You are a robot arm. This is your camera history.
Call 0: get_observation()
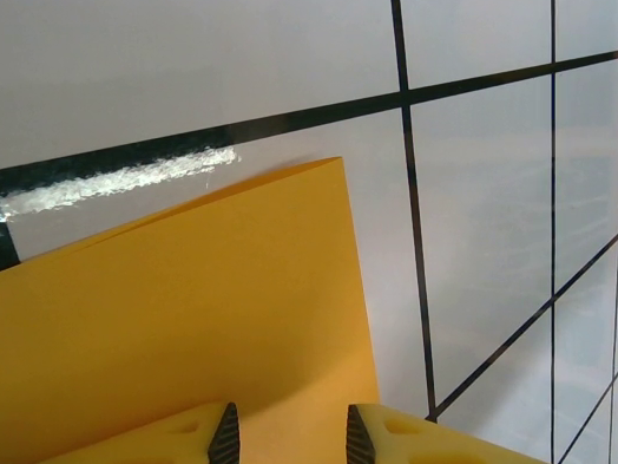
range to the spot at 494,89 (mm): 159
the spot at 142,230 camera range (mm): 77
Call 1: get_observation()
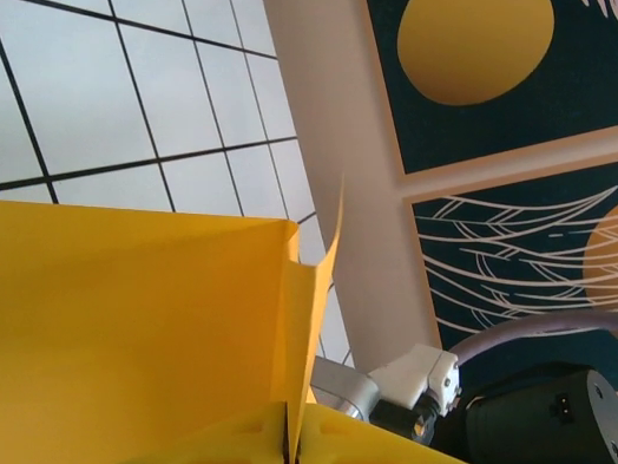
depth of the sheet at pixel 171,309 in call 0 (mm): 81
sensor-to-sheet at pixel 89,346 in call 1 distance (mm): 130
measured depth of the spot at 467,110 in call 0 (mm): 148
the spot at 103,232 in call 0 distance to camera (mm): 74
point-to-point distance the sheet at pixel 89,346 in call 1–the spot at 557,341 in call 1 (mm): 664
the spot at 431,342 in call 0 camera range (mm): 146
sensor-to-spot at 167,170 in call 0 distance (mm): 81
